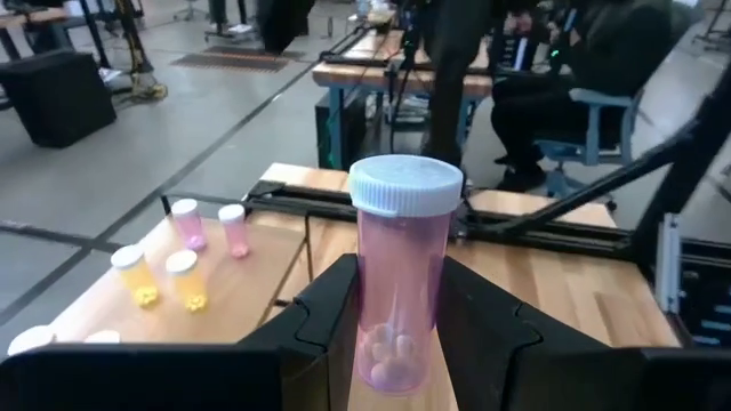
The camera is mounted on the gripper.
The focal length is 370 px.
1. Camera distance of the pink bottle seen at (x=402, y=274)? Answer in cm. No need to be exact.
9 cm
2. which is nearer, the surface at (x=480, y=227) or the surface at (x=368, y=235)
the surface at (x=368, y=235)
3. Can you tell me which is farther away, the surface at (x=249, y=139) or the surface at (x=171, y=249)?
the surface at (x=249, y=139)
